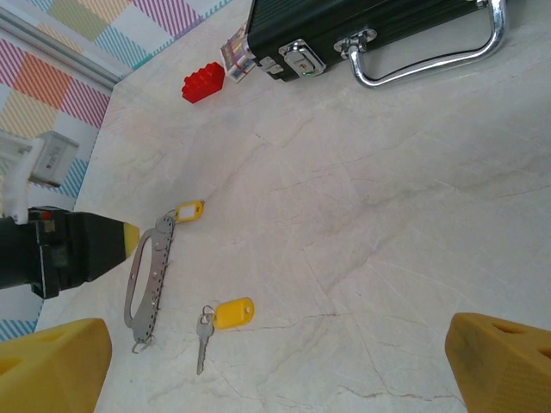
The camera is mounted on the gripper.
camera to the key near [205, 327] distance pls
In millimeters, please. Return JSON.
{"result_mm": 320}

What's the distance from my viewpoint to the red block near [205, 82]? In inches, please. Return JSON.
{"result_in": 17.3}

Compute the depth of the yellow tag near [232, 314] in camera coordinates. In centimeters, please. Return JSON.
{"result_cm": 29.8}

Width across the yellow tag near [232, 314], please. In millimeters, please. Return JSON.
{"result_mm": 23}

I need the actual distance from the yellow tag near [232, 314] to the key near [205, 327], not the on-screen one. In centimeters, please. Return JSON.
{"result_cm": 4.0}

